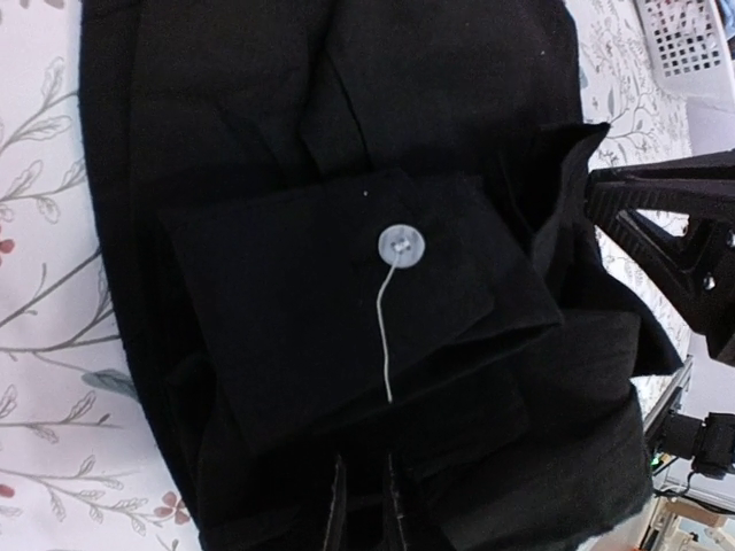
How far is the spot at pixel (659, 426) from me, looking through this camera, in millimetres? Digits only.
417
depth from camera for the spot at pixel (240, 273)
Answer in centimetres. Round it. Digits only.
8
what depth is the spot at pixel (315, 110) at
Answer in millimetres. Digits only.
109
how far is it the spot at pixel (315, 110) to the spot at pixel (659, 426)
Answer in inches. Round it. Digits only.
24
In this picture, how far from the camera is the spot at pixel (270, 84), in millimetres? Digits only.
108
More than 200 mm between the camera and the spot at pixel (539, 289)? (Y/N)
N
